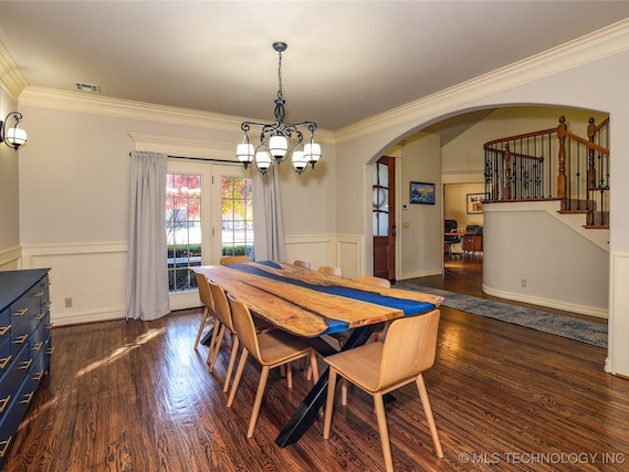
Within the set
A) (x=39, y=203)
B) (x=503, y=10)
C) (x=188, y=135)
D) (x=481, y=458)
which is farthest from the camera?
(x=188, y=135)

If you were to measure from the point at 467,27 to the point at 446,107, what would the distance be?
4.55 feet

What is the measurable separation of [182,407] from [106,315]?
8.48 ft

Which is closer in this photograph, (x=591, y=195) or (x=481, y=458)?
(x=481, y=458)

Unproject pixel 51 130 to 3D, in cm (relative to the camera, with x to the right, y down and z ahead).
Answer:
(-302, -120, 393)

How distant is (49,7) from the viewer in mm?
2392

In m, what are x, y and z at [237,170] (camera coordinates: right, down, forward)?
(-1.14, -0.96, 5.09)

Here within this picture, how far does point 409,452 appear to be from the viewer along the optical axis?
189cm

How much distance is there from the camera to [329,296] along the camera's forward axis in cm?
223

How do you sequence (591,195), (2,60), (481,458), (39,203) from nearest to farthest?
(481,458), (2,60), (39,203), (591,195)

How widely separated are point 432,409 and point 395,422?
0.31 m

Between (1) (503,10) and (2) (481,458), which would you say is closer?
(2) (481,458)

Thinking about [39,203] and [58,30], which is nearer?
[58,30]

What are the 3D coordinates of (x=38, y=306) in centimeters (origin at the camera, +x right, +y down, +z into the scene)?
(-198, 51, 245)

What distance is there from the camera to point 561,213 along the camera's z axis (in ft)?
15.0

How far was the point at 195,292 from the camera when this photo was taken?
15.9ft

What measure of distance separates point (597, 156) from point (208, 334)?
20.1 feet

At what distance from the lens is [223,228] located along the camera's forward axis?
5031mm

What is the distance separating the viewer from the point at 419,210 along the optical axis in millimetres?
7200

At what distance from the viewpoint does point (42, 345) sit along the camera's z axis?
2.54m

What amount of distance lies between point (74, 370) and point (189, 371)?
96cm

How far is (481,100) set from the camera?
12.3ft

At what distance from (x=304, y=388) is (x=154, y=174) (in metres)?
3.28
